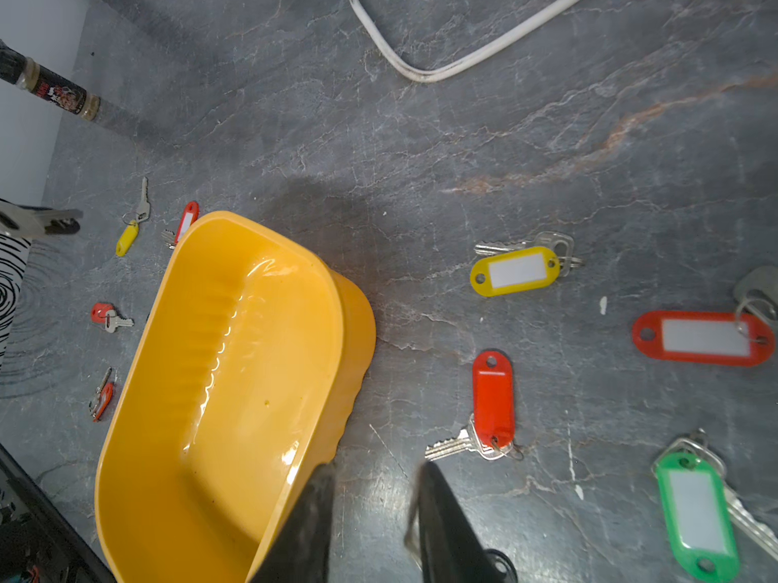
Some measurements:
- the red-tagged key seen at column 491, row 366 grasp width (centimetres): 2.2
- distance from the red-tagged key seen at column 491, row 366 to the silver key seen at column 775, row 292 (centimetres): 12.6
